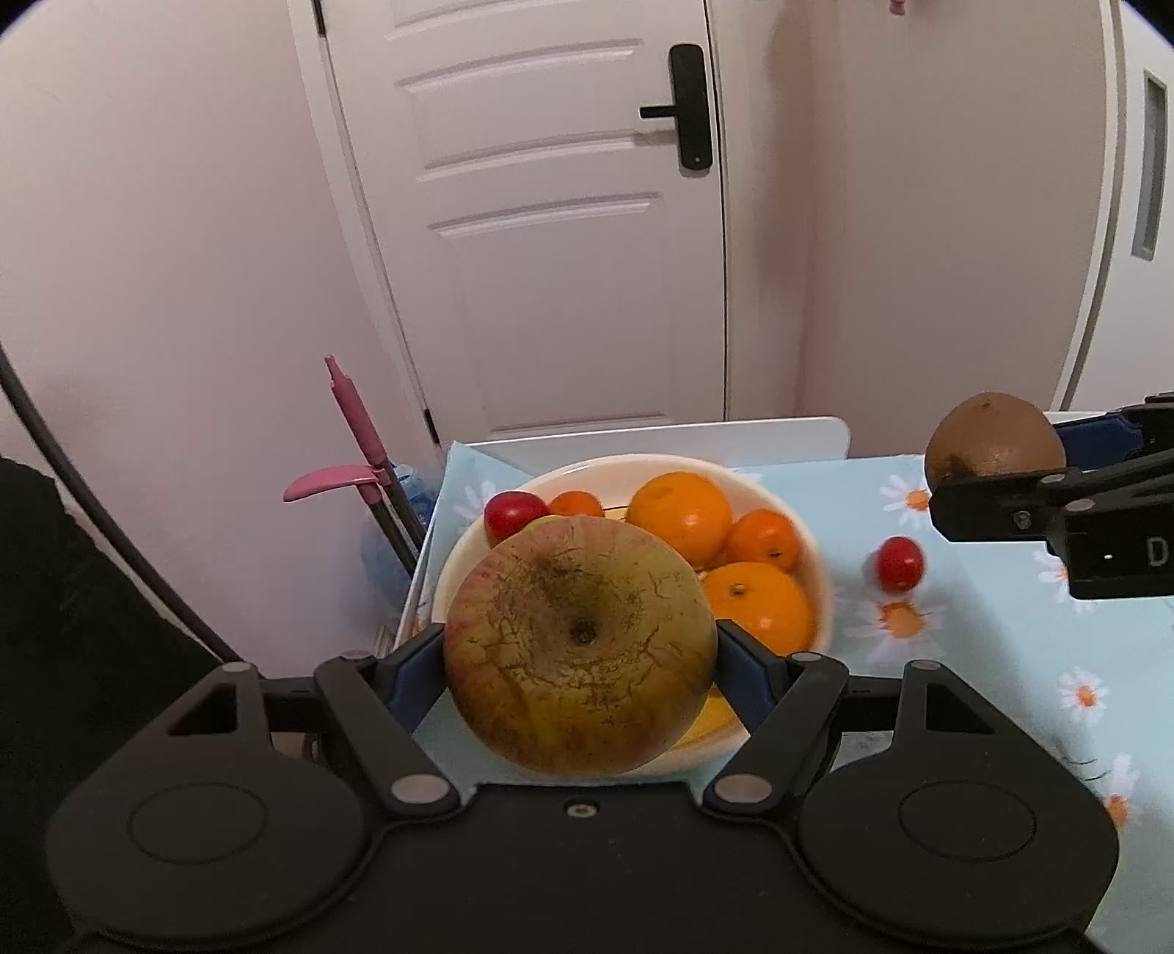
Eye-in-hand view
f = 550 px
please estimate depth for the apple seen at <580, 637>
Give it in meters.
0.127
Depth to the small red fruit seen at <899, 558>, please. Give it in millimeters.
272
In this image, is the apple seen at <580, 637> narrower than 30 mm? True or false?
false
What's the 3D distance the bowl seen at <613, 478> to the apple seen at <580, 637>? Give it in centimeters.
22.4
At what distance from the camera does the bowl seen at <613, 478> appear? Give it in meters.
0.345
